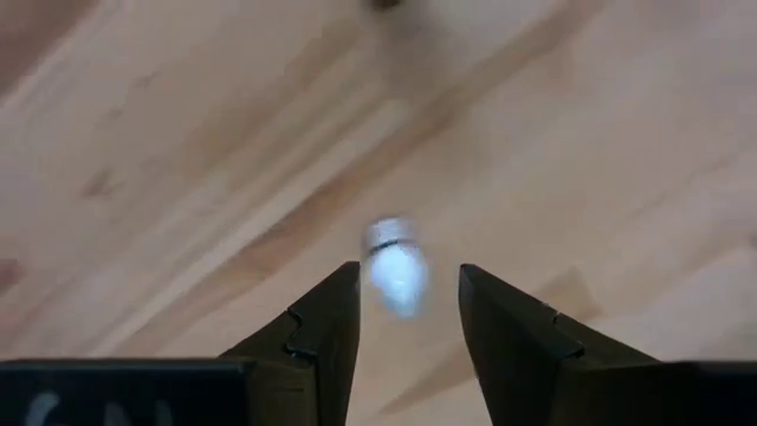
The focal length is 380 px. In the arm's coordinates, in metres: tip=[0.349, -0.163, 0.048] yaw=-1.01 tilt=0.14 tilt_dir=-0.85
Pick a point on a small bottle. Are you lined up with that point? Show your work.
Small bottle: pixel (398, 266)
Spot straight below the gripper: (408, 263)
Offset right in the image: about -0.003 m
Offset up in the image: about -0.001 m
Image right, in the arm's axes = (cos(yaw), sin(yaw)) = (cos(-1.01), sin(-1.01)) = (0.532, -0.847)
Image up, in the arm's axes = (-sin(yaw), cos(yaw)) = (0.847, 0.532)
Move = offset right * image right + offset up * image up = -0.003 * (0.532, -0.847) + (-0.001) * (0.847, 0.532) = (-0.002, 0.002) m
New position = tip + move = (0.349, -0.163) + (-0.002, 0.002) = (0.347, -0.161) m
Distance to move = sqrt((-0.002)^2 + 0.002^2) = 0.003 m
Lined up (within 0.02 m)? 0.003 < 0.02, so yes
